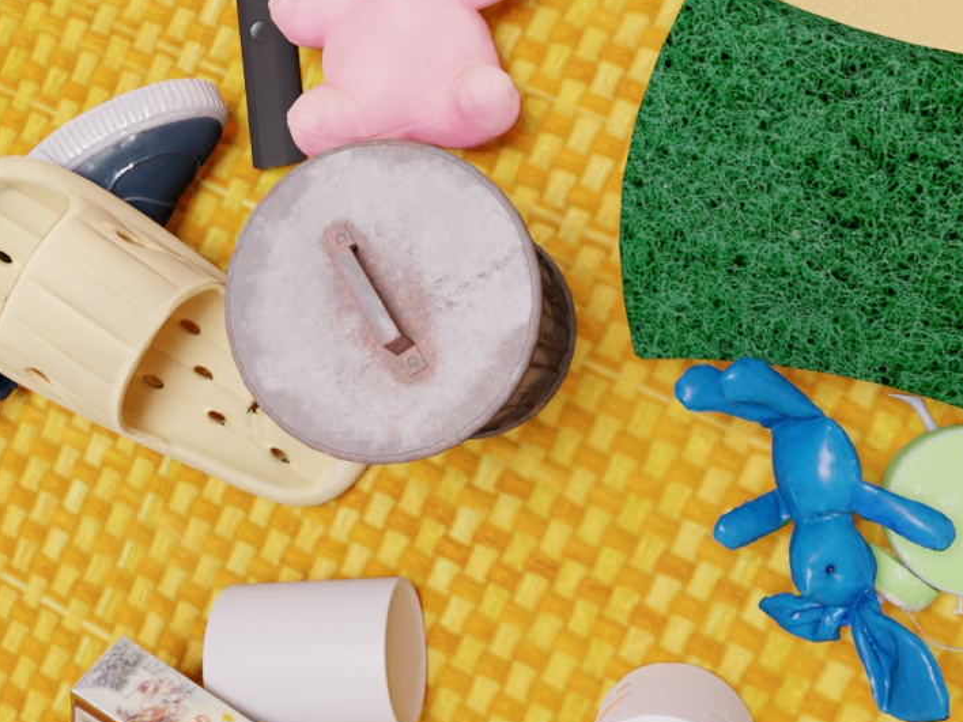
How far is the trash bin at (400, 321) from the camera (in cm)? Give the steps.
Edges: (224, 305), (573, 305)
Actual size ~ 16.2 cm
Size in pixels = 573 - 224 = 349 px
Focal length ~ 1250 px
Depth = focal length * actual size / size in pixels = 1250 * 16.2 / 349 = 58.0 cm
